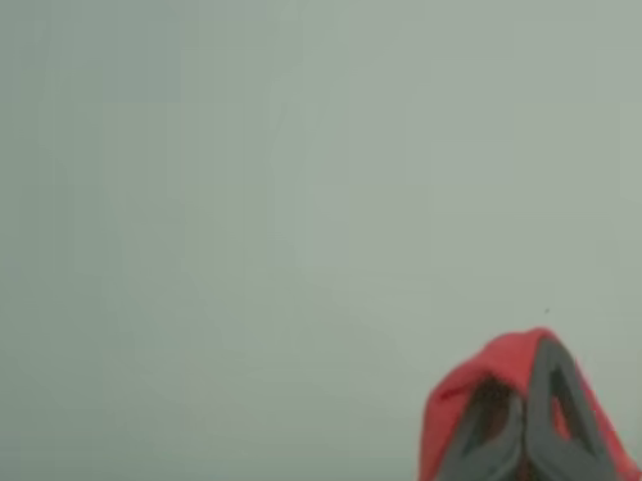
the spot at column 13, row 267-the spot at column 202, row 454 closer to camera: the spot at column 13, row 267
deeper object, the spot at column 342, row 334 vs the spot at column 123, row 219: the spot at column 342, row 334
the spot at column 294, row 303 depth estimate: 20.9 inches
